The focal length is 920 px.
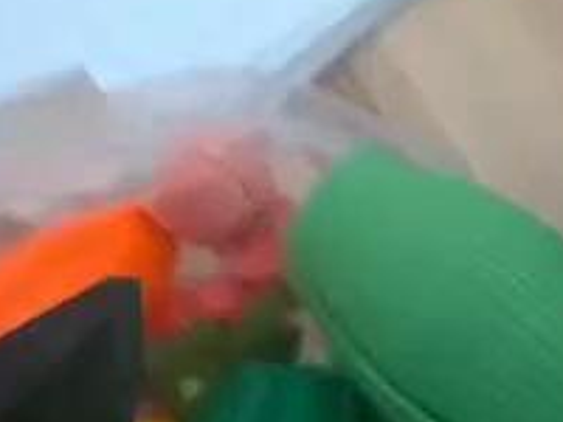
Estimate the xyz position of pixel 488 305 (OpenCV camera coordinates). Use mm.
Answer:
(36, 16, 159)

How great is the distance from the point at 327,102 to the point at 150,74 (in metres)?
0.056

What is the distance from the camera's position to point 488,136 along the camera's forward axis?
0.936ft

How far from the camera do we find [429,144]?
0.920 ft

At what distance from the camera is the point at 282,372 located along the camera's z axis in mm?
177

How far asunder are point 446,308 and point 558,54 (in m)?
0.183

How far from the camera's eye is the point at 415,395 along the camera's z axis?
6.37 inches

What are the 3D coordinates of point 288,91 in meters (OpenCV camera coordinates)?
(0.003, -0.037, 0.280)

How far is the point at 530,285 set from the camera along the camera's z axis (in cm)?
16.1

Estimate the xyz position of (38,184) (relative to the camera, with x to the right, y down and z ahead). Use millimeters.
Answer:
(-63, -7, 243)

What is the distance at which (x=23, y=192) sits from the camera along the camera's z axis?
24.4 centimetres

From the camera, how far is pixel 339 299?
16.9 cm

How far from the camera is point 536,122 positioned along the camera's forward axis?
0.293m

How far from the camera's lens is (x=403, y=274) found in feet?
0.536
